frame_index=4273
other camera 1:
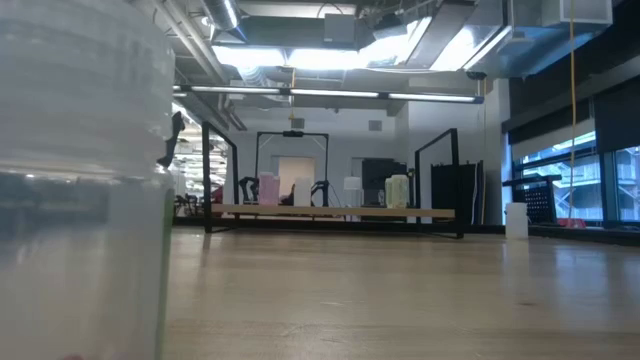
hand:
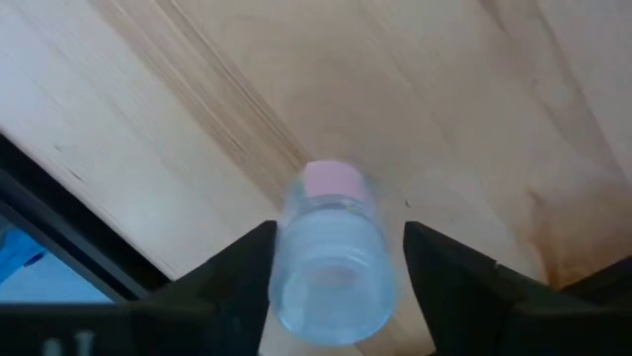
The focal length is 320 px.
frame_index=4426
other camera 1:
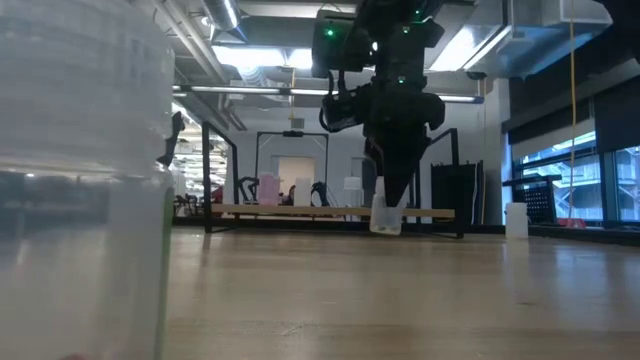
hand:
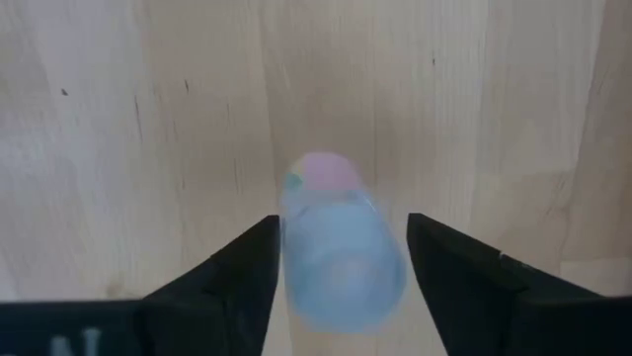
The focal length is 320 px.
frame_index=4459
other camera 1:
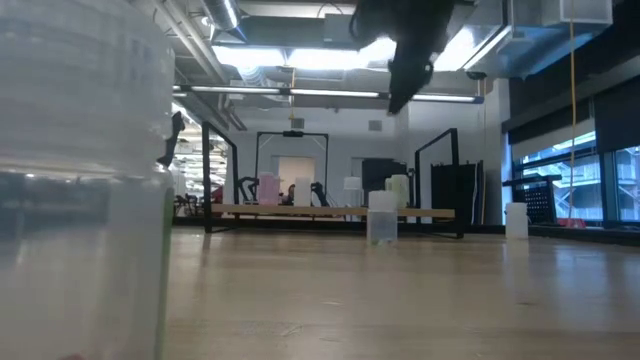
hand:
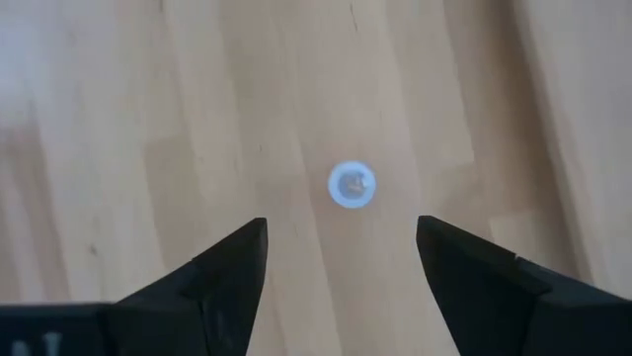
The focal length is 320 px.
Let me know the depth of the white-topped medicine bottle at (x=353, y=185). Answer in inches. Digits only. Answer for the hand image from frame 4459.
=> 9.9
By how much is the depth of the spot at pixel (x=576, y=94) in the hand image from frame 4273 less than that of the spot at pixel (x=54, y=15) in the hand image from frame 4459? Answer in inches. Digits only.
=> 7.2
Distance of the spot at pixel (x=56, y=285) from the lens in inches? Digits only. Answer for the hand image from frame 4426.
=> 6.6
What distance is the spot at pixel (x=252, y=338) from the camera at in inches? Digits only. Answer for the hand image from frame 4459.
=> 11.0
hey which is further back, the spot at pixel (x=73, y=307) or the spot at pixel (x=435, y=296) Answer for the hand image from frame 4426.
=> spot at pixel (x=435, y=296)
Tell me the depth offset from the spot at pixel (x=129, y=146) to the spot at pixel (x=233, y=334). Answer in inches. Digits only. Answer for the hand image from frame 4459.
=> -8.6
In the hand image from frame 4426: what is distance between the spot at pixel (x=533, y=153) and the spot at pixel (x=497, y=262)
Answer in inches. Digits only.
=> 3.9
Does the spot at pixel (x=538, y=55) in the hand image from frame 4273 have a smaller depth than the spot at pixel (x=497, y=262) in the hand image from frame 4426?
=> No.
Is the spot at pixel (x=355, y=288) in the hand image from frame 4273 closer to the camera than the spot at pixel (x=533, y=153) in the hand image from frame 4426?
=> Yes.
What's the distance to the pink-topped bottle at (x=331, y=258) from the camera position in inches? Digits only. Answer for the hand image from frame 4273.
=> 3.2
